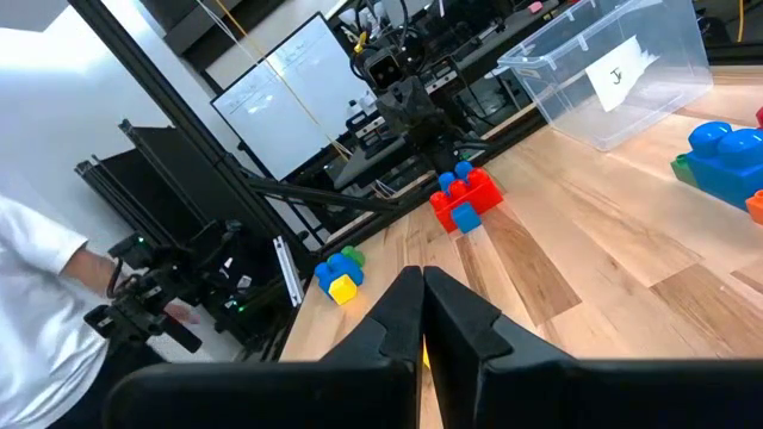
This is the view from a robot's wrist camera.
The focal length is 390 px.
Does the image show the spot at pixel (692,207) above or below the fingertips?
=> above
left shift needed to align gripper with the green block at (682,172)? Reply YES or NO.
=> NO
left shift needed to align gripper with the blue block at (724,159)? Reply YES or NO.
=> NO
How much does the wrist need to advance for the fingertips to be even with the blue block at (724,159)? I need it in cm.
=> 19.5
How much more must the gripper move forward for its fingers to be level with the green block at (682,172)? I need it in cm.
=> 25.1
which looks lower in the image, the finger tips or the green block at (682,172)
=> the finger tips
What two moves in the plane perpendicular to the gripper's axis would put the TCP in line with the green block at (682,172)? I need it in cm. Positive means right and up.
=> [25.9, -3.1]
